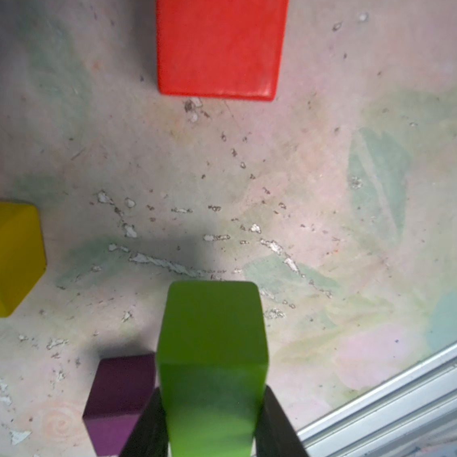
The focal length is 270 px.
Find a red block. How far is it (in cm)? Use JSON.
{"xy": [220, 34], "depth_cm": 5.9}
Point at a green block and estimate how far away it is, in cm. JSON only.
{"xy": [212, 332], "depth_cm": 7.6}
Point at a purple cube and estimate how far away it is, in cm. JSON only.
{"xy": [121, 395], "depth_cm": 12.1}
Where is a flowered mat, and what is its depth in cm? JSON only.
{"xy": [420, 186], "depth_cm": 11.1}
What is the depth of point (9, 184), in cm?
9.6
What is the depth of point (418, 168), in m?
0.107
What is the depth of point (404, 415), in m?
0.180
